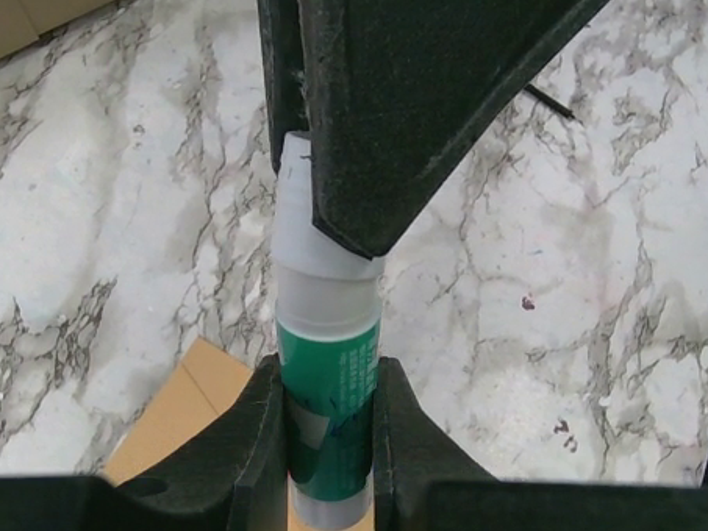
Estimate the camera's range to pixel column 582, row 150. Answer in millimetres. Approximately 437 millimetres.
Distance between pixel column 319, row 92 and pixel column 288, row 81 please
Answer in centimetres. Approximately 1.8 centimetres.
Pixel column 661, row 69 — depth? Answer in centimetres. Approximately 46.9 centimetres.
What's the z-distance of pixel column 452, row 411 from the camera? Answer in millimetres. Approximately 365 millimetres.
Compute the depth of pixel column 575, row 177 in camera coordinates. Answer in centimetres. Approximately 42.9 centimetres.
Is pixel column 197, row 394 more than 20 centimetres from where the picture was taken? Yes.
